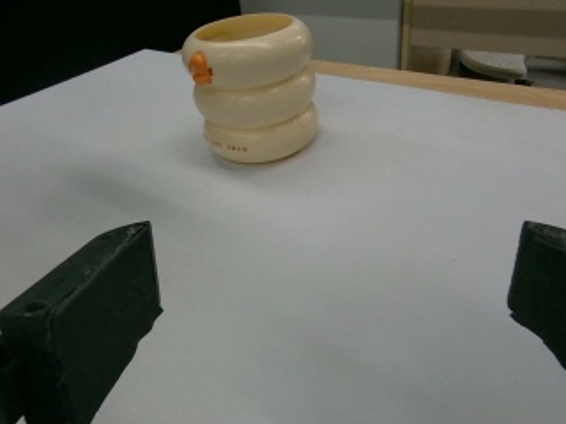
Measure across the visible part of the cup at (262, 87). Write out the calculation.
Real size ~ 9.5 cm
Edges: (193, 96), (313, 81)
Size in pixels = sqrt((313 - 193)**2 + (96 - 81)**2) = 121 px
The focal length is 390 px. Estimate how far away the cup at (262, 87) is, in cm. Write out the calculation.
Distance = focal length * real size / size in pixels = 390 * 9.5 / 121 = 30.6 cm
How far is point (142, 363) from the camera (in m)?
0.192
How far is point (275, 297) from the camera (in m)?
0.216
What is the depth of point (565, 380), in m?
0.163
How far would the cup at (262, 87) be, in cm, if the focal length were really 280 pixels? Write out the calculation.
Distance = focal length * real size / size in pixels = 280 * 9.5 / 121 = 22.0 cm
